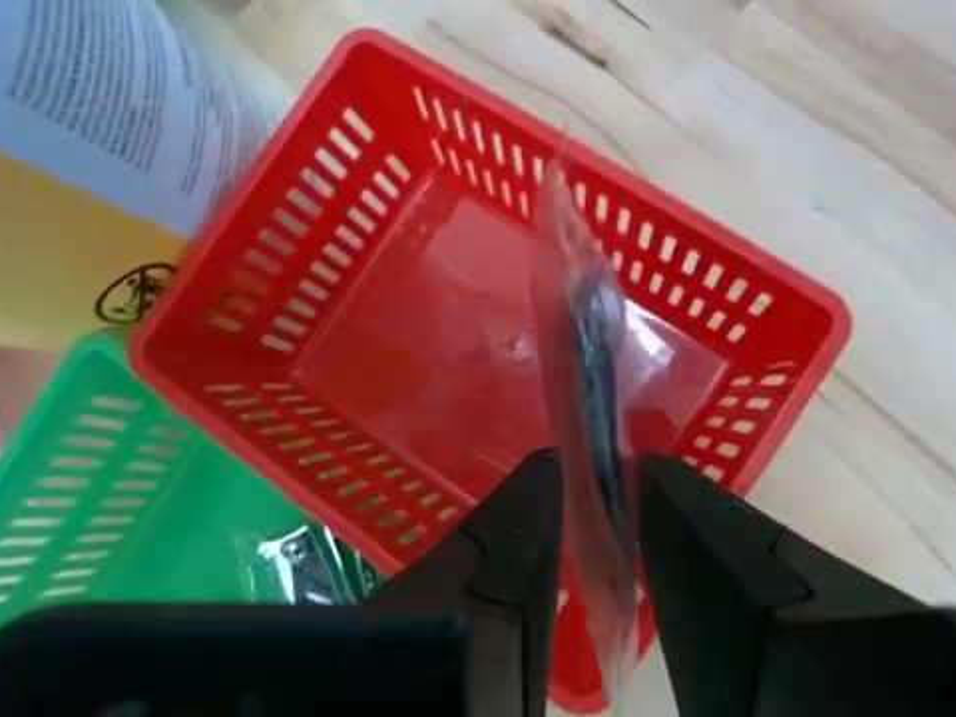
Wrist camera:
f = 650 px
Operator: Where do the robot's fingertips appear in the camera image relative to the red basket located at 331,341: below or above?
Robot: The robot's fingertips appear below the red basket located at 331,341 in the camera image.
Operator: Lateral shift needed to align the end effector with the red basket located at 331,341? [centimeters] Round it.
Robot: In the left-right direction, the red basket located at 331,341 is displaced from the claw by 8 centimeters to the left.
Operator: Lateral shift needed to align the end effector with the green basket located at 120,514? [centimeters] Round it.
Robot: In the left-right direction, the green basket located at 120,514 is displaced from the claw by 15 centimeters to the left.
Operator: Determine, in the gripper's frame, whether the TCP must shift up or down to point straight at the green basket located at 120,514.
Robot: To aim directly at the green basket located at 120,514, the end effector must shift, in its own frame, down.
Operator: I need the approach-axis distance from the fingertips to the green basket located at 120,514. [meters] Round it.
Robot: The approach depth from the fingertips to the green basket located at 120,514 is about 0.09 meters.
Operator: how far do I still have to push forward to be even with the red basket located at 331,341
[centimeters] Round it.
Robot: In the pointing direction, the distance still to close between the jaws and the red basket located at 331,341 is 12 centimeters.
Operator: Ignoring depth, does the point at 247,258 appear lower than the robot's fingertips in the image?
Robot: No.
